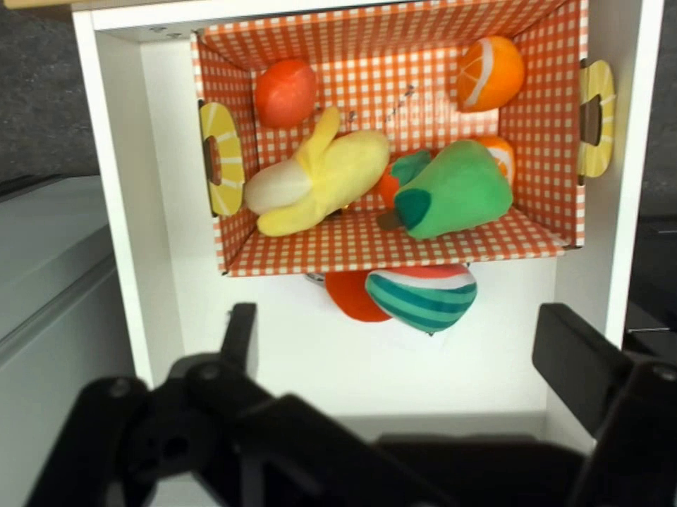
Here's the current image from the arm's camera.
**Which of the two gets the larger horizontal pixel coordinate, the green fruit at pixel (464, 190) or the yellow banana?**
the green fruit

**If the orange at pixel (493, 73) must leave the photo by the nearest side, which way does it travel, right or left?**
right

**If you push the orange at pixel (493, 73) toward the centre of the photo, on which side of it are you, right or left?**
right

**To widen the gap between the green fruit at pixel (464, 190) and the round red toy by moving only the round red toy, should it be shoved left or right in the image?**
left

